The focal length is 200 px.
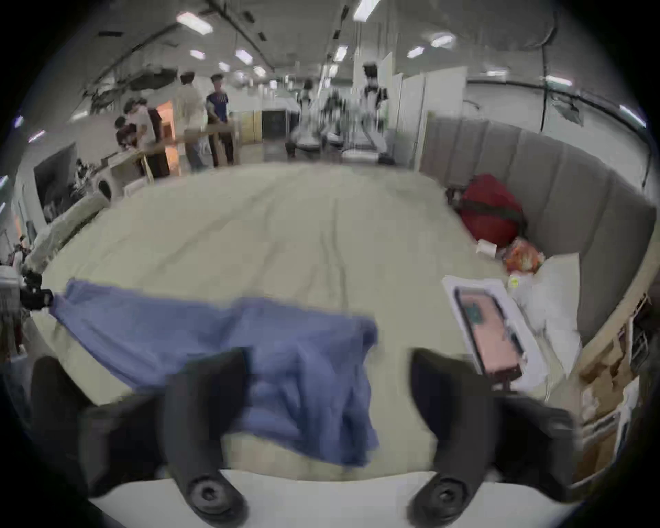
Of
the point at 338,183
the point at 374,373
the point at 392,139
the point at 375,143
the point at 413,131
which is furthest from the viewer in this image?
the point at 392,139

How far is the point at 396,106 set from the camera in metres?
2.988

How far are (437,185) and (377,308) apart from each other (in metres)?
0.783

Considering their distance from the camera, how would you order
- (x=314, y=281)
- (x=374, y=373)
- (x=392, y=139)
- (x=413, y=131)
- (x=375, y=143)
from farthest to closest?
(x=392, y=139)
(x=413, y=131)
(x=375, y=143)
(x=314, y=281)
(x=374, y=373)

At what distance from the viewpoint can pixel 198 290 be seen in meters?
0.254

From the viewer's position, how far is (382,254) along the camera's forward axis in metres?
0.344

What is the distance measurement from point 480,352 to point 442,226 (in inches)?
14.23

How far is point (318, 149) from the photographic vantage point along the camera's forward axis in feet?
10.713

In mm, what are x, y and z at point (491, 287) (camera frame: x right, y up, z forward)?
(298, -43, 279)

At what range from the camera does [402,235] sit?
1.310 ft

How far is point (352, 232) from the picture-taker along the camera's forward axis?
0.397 m

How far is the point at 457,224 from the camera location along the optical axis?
0.469 metres

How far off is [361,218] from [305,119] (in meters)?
3.651

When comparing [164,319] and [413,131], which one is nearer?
[164,319]

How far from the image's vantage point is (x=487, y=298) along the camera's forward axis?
25.5 cm

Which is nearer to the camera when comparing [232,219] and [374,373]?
[374,373]

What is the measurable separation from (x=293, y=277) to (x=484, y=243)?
0.422 m

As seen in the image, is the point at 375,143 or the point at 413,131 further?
the point at 413,131

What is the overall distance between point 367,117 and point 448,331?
97.89 inches

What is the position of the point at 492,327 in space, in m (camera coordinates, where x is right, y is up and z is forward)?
(0.234, -0.091, 0.207)

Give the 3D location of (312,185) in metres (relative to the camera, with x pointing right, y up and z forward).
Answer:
(-0.059, 0.272, 0.632)

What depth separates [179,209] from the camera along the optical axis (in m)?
0.485

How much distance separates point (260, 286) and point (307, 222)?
0.652 ft
